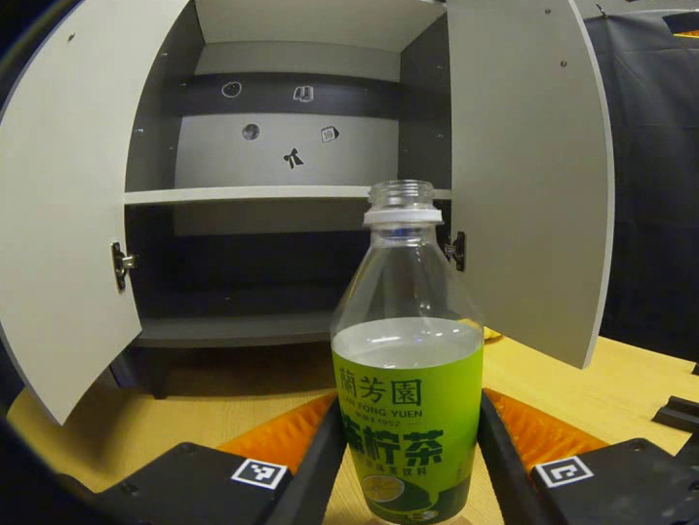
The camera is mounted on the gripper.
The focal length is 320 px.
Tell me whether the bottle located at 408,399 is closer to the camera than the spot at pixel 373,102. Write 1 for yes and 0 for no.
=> 1
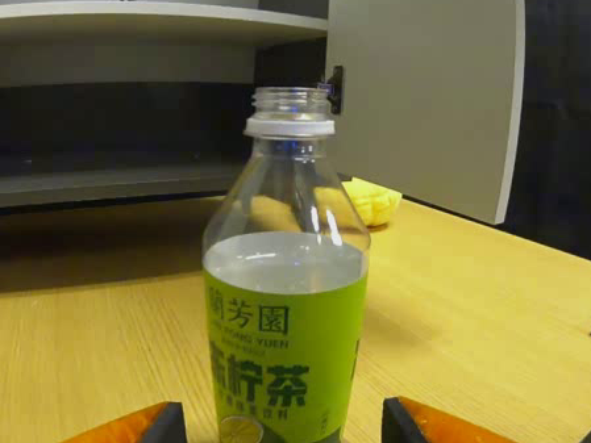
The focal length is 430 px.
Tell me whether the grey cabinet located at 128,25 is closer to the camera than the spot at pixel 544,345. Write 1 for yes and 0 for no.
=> 0
